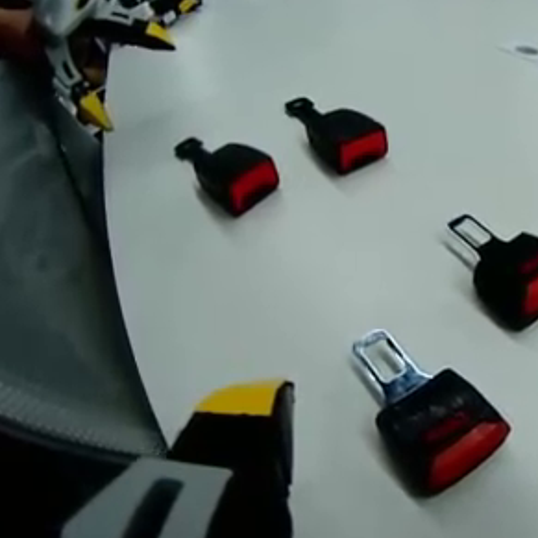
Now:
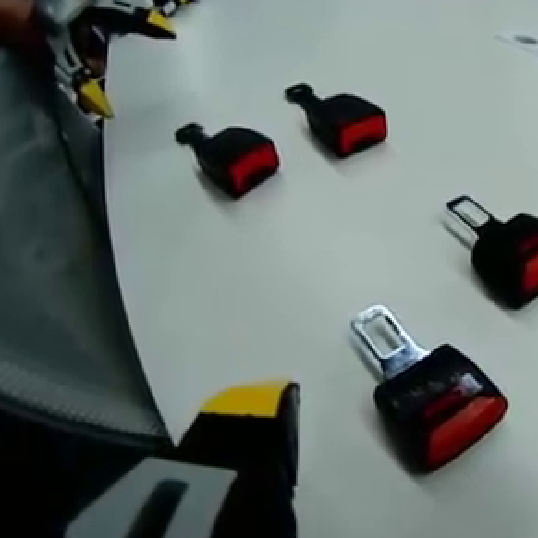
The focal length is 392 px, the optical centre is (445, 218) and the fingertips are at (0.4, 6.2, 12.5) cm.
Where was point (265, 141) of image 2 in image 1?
[265, 158]
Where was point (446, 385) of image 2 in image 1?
[448, 410]
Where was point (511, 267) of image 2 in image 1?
[513, 288]
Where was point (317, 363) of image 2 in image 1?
[317, 379]
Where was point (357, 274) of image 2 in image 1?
[358, 292]
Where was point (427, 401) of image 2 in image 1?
[429, 425]
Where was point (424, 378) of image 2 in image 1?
[426, 402]
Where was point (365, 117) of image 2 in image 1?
[365, 133]
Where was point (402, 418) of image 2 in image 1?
[404, 441]
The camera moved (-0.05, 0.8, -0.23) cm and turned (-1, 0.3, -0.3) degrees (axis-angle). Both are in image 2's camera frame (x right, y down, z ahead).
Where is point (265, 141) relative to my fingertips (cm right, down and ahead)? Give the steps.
In image 1: (265, 158)
Lens distortion: too large to triangulate
Depth by eye ≈ 27.6 cm
Right of the camera ≈ -13.9 cm
Down from the camera ≈ -5.9 cm
Offset = (right, down, depth) - fingertips = (-13.9, -5.9, 27.6) - (0.4, 6.2, 12.5) = (-14.3, -12.1, 15.1) cm
Between the fingers? no
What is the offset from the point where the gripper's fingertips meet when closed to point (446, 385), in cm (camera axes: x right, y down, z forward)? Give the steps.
In image 1: (448, 410)
Lens distortion: too large to triangulate
Depth by eye ≈ 16.3 cm
Right of the camera ≈ 0.1 cm
Down from the camera ≈ 7.4 cm
Offset = (right, down, depth) - fingertips = (0.1, 7.4, 16.3) - (0.4, 6.2, 12.5) = (-0.3, 1.2, 3.8) cm
Between the fingers? no
